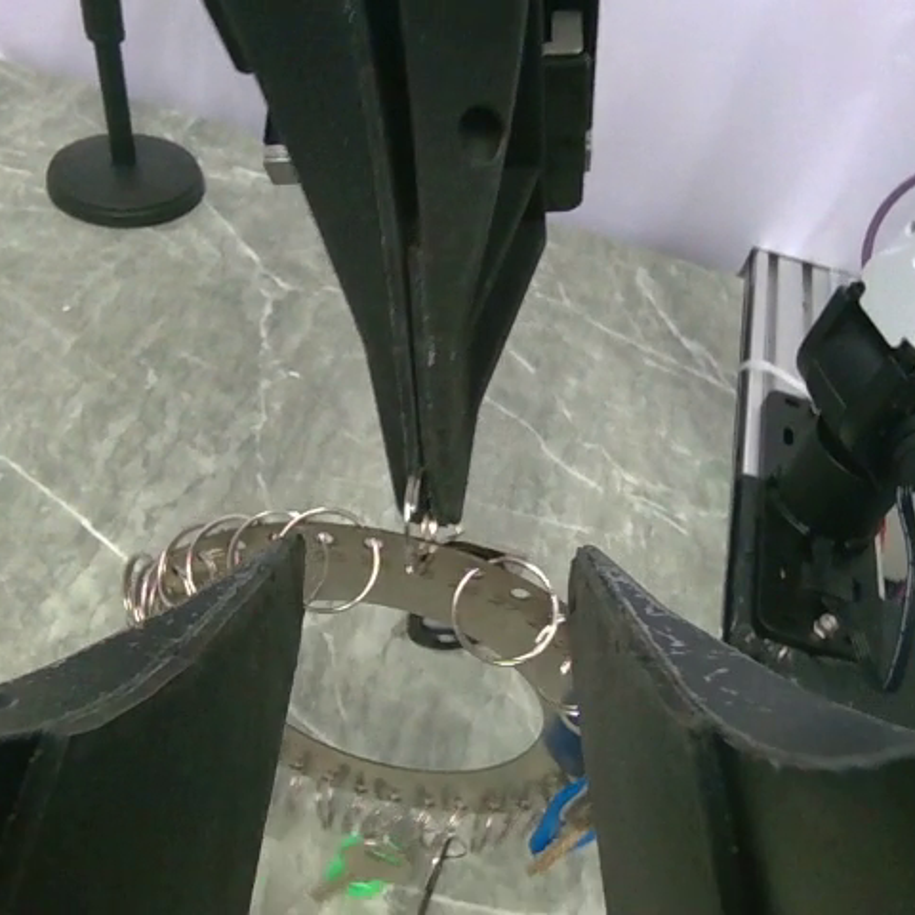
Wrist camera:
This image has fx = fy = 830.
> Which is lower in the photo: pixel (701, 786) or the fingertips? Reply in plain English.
In the photo, pixel (701, 786) appears lower than the fingertips.
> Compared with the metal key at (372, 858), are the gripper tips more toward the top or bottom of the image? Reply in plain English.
The gripper tips are closer to the top edge than the metal key at (372, 858).
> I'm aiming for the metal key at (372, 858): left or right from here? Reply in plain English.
Relative to the end effector, the metal key at (372, 858) falls on the left.
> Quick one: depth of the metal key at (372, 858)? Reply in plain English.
The metal key at (372, 858) is at a depth of 33.2cm.
